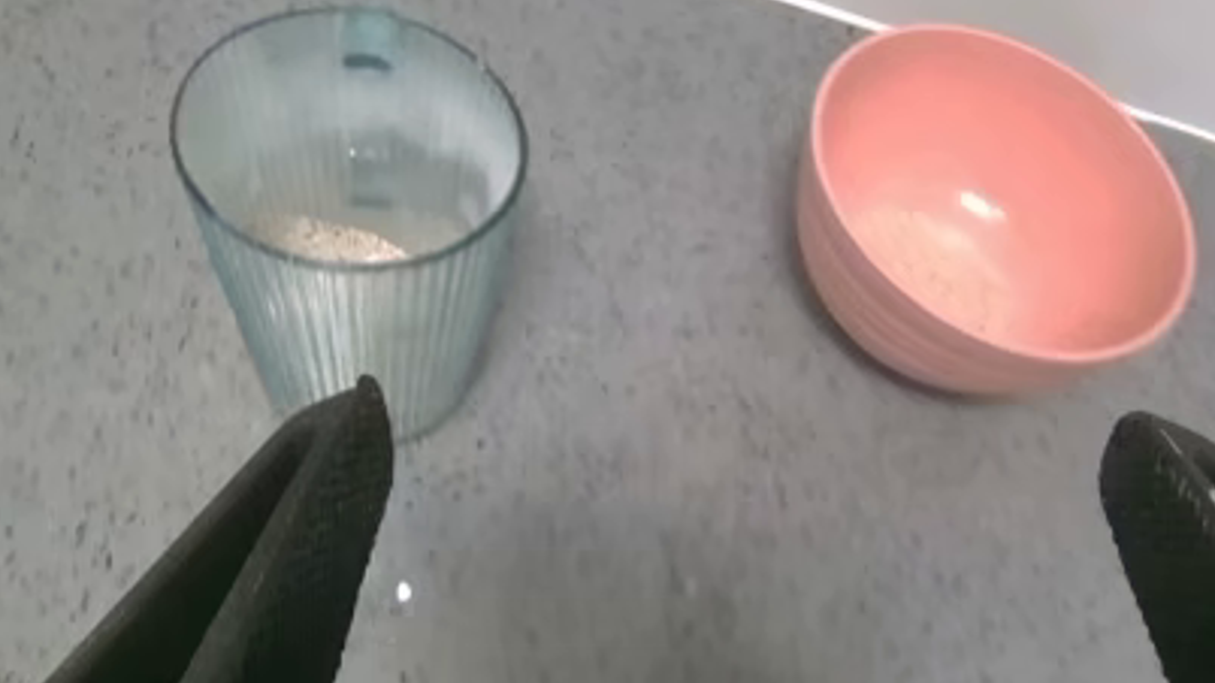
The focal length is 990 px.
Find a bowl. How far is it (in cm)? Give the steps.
Pixel: (998, 200)
Edges: (796, 211), (1189, 211)
Size in pixels = 1189 − 796 = 393 px
Real size ≈ 14.6 cm
Depth = focal length × real size / size in pixels = 990 × 14.6 / 393 = 36.8 cm
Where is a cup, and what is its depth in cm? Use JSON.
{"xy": [349, 210], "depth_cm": 31.2}
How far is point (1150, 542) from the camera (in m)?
0.109
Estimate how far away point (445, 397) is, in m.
0.306
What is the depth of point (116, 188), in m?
0.338
